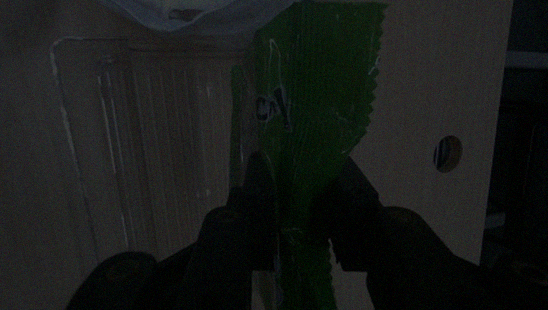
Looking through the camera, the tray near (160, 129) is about 0.25 metres away.
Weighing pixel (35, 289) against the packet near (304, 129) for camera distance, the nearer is the packet near (304, 129).
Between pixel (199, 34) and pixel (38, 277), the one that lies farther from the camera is pixel (38, 277).
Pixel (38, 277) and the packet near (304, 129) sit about 0.30 metres from each other.
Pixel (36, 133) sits 0.22 metres from the camera.
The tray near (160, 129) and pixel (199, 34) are 0.11 metres apart.
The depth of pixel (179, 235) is 0.28 metres.
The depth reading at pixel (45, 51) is 0.22 metres.
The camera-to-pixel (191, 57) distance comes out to 0.25 metres.
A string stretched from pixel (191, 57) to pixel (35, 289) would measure 0.24 metres.
